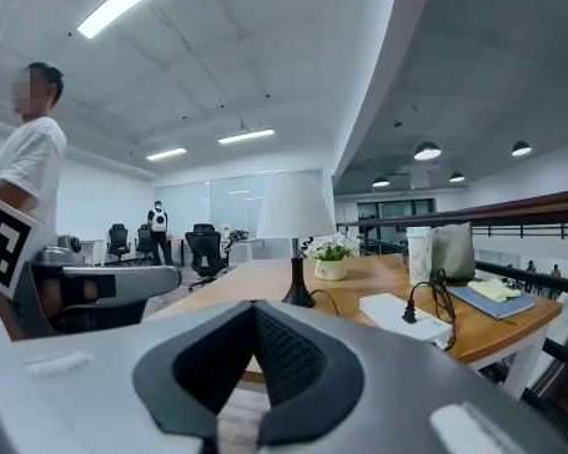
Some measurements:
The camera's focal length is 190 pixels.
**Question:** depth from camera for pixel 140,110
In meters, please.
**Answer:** Somewhere near 2.91 m.

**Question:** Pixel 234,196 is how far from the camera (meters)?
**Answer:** I'd estimate 4.59 m.

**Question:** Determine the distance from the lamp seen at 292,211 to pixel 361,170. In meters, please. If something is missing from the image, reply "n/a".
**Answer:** Around 6.32 m.

